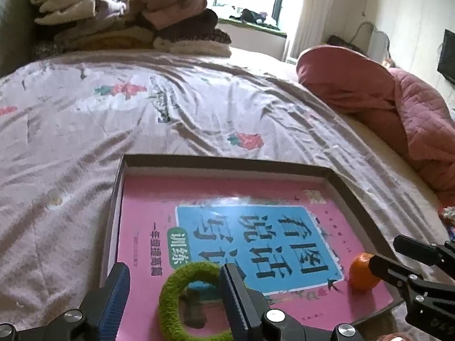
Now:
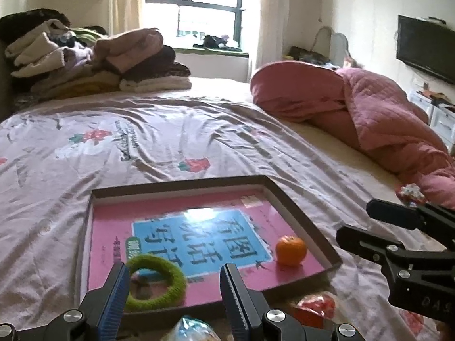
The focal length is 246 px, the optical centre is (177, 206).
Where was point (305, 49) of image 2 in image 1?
[344, 41]
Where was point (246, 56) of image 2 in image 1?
[284, 36]
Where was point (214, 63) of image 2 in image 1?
[251, 38]
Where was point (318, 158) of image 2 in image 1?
[373, 158]
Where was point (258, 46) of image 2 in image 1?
[297, 29]
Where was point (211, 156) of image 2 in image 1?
[264, 134]
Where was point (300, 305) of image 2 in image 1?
out of view
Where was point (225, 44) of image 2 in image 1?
[263, 20]
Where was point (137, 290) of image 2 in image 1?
[186, 311]
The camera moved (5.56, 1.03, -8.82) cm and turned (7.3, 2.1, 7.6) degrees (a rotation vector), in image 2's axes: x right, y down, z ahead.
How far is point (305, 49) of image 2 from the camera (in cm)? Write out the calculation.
Match in image 1: (344, 41)
Lens distortion: too large to triangulate
Depth by eye ≈ 245.9 cm
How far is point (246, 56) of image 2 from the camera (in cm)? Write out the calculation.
Match in image 1: (284, 36)
Lens distortion: too large to triangulate
Depth by eye ≈ 256.5 cm
